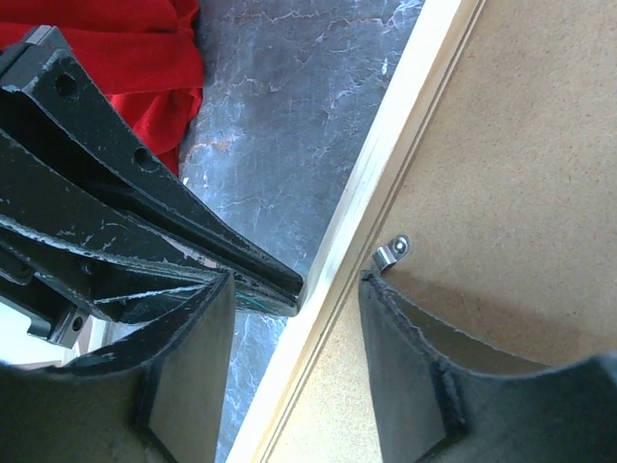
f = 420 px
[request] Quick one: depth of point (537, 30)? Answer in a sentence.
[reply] The estimated depth of point (537, 30) from the camera is 121mm.
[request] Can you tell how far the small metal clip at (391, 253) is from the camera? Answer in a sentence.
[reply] The small metal clip at (391, 253) sits 149mm from the camera.
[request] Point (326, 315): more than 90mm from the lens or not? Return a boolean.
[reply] true
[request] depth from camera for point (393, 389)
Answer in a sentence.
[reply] Point (393, 389) has a depth from the camera of 91mm.
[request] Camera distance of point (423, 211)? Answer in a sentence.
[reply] From the viewpoint of this photo, point (423, 211) is 142mm away.
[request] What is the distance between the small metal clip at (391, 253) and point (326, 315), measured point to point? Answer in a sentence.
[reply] Measured point to point, the small metal clip at (391, 253) and point (326, 315) are 38mm apart.
